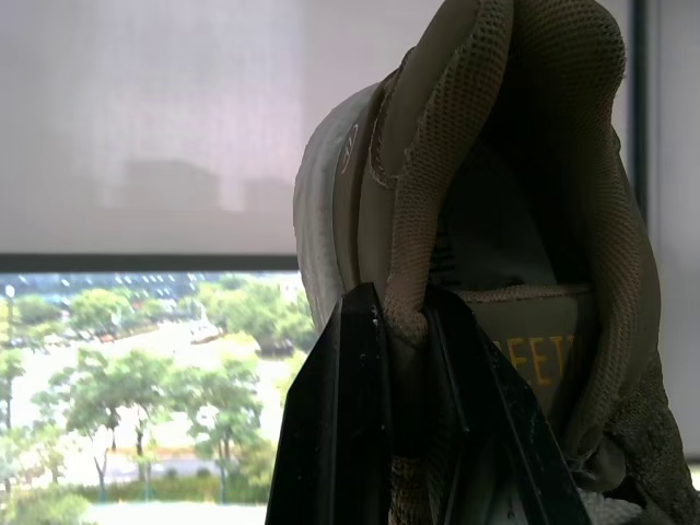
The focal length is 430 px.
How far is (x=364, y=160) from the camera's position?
91mm

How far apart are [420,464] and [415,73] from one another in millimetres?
67

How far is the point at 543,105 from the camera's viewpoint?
81 mm

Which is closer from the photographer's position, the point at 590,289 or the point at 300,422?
the point at 300,422

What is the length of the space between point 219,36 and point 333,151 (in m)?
0.448

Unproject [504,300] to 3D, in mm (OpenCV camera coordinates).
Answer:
(32, 8, 90)

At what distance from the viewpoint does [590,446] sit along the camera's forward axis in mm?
96

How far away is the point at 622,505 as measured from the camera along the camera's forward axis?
3.89 inches

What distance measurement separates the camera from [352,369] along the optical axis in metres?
0.067

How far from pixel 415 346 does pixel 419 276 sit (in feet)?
0.041

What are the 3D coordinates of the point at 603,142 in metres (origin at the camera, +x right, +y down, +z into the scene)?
(0.049, -0.023, 0.084)

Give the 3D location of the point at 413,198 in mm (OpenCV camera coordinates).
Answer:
(11, -11, 75)

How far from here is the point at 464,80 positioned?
0.216 ft

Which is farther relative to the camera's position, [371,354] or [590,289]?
[590,289]

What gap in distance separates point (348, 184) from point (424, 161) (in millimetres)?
31

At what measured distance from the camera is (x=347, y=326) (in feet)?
0.243

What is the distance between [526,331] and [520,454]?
0.038 metres

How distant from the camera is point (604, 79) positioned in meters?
0.073

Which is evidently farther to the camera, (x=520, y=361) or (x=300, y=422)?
(x=520, y=361)

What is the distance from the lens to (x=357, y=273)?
0.098 meters

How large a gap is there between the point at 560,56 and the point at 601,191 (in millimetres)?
33
